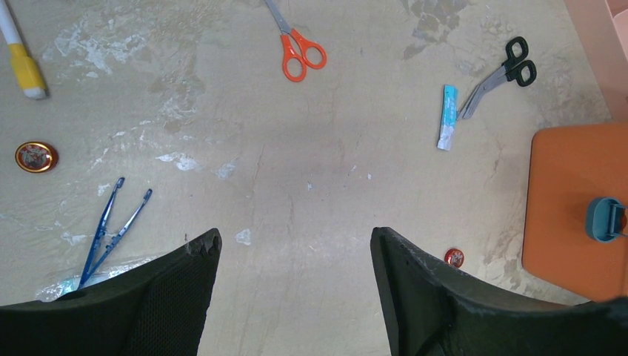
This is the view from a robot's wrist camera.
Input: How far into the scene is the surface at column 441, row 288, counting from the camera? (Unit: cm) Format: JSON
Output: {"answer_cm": 8.0}
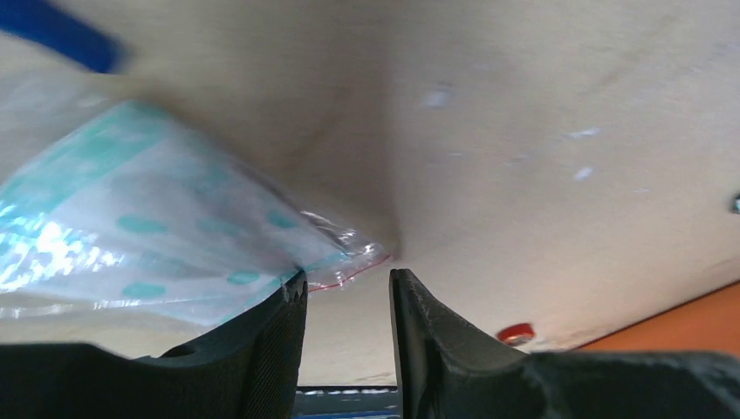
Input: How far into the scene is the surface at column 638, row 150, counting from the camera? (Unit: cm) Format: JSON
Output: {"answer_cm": 12.9}
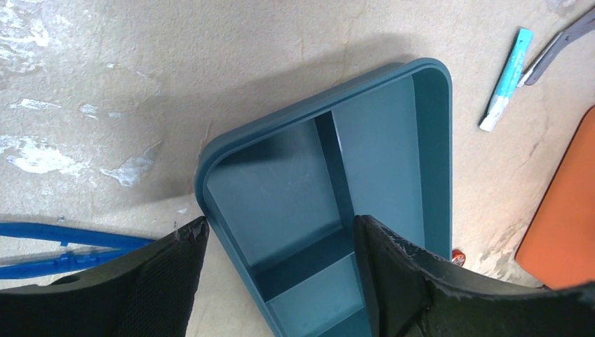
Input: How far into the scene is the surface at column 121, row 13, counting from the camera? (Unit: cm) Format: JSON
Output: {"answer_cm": 12.3}
